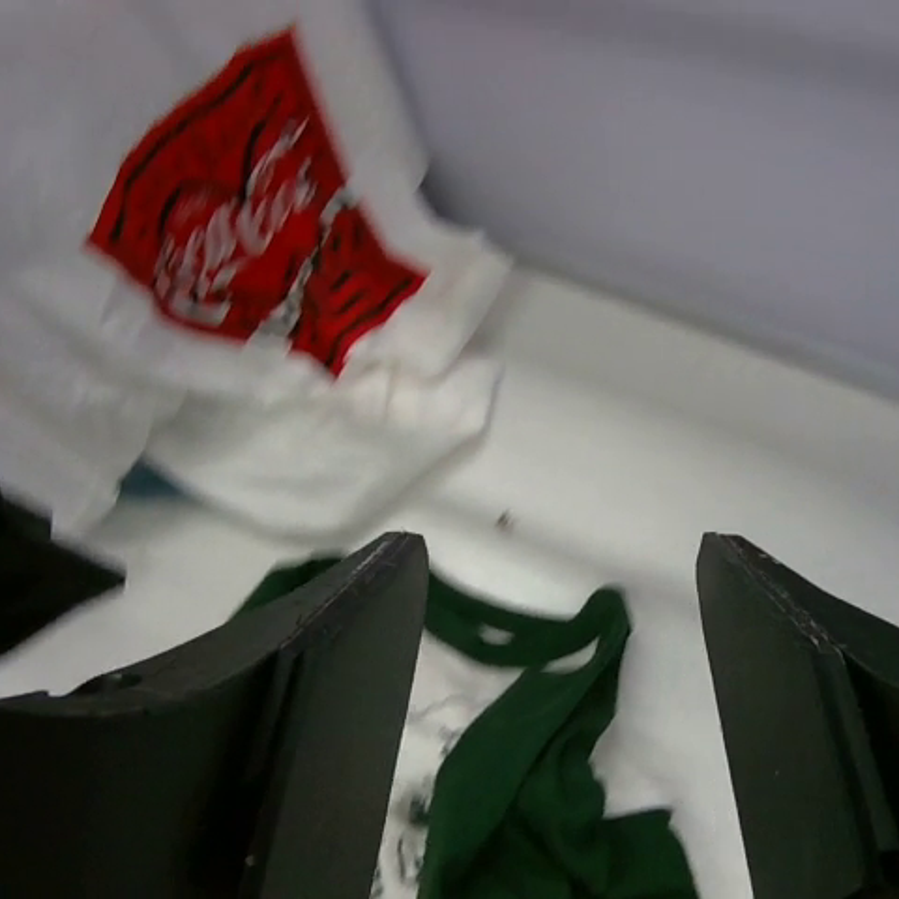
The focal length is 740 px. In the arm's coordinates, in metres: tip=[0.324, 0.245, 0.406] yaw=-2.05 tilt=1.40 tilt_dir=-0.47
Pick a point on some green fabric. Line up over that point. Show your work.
Green fabric: at (517, 825)
Where the gripper would land: (570, 767)
Offset right in the picture ≈ -0.029 m
Offset up in the picture ≈ -0.029 m
Picture right, in the arm's axes = (cos(yaw), sin(yaw)) = (cos(-2.05), sin(-2.05)) = (-0.461, -0.887)
Picture up, in the arm's axes = (-sin(yaw), cos(yaw)) = (0.887, -0.461)
Move = offset right × picture right + offset up × picture up = -0.029 × (-0.461, -0.887) + (-0.029) × (0.887, -0.461) = (-0.012, 0.039) m
Goal = tip + move = (0.324, 0.245) + (-0.012, 0.039) = (0.312, 0.284) m
Distance to move = √((-0.012)² + 0.039²) = 0.041 m
Lined up before the move (within 0.02 m)? 0.041 ≥ 0.02, so no
